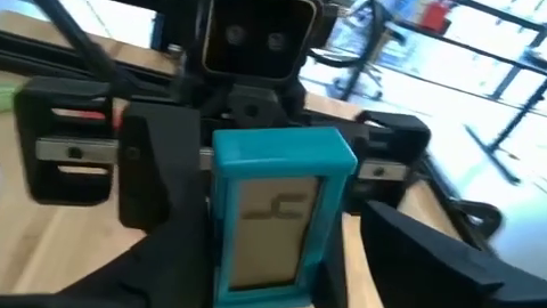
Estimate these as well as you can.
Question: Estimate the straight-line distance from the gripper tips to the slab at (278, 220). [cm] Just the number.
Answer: 1.0

